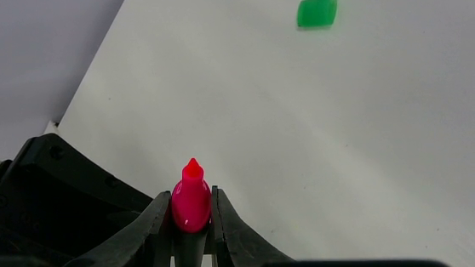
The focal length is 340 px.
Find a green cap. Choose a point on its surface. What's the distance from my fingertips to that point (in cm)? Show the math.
Where the fingertips would meet: at (192, 197), depth ≈ 14.9 cm
Green cap: at (317, 11), depth ≈ 28.9 cm
Ahead = object depth − fingertip depth = 28.9 − 14.9 = 14.0 cm
Right of the fingertips ≈ 10.4 cm
Down from the fingertips ≈ -14.2 cm
Straight-line distance = √(ahead² + right² + down²) = √(14.0² + 10.4² + (-14.2)²) = 22.5 cm
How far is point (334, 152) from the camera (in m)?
0.275
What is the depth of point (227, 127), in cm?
35.2
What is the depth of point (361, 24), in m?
0.276
